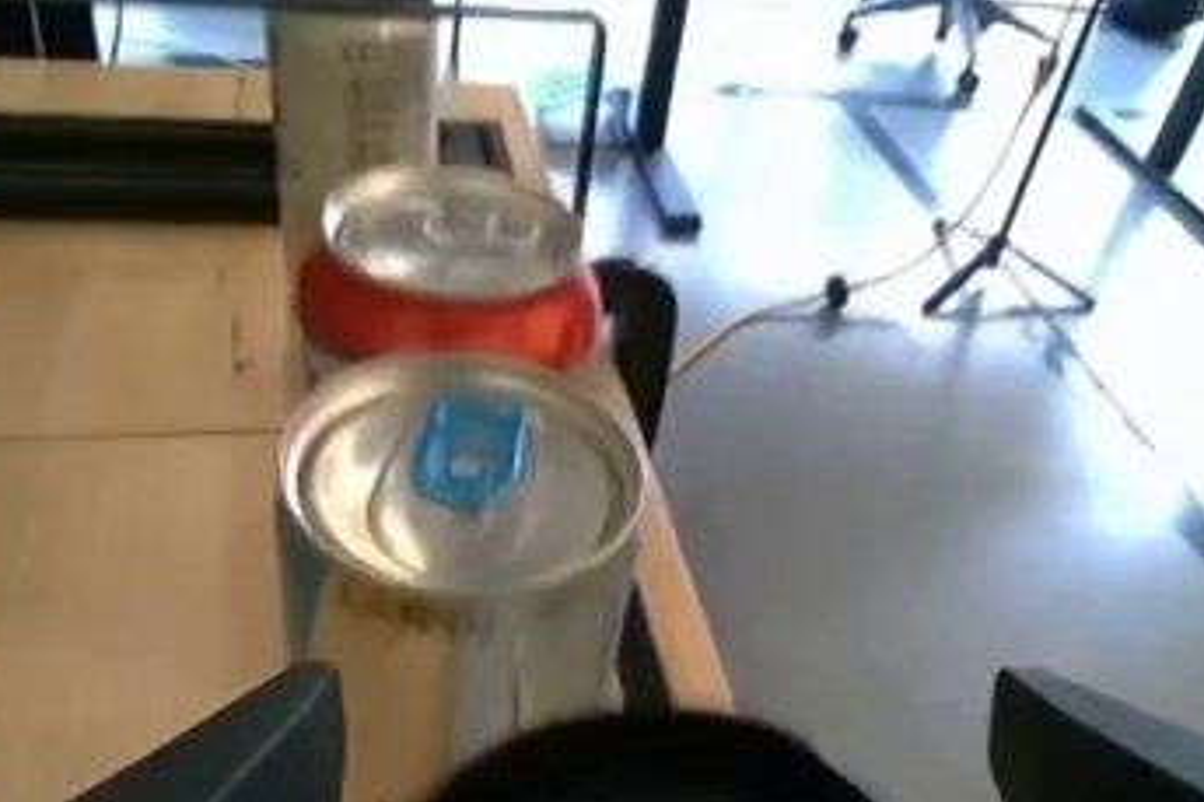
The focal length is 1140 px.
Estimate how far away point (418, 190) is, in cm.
24.7
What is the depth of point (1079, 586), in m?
1.732
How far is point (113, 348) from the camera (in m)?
0.467
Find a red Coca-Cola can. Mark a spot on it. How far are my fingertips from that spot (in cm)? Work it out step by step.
Where the fingertips would meet: pixel (702, 719), depth ≈ 10.9 cm
Red Coca-Cola can: pixel (446, 271), depth ≈ 22.7 cm
Forward = object depth − fingertip depth = 22.7 − 10.9 = 11.8 cm
Right of the fingertips ≈ -4.0 cm
Down from the fingertips ≈ -6.9 cm
Straight-line distance = √(forward² + right² + down²) = √(11.8² + (-4.0)² + (-6.9)²) = 14.2 cm
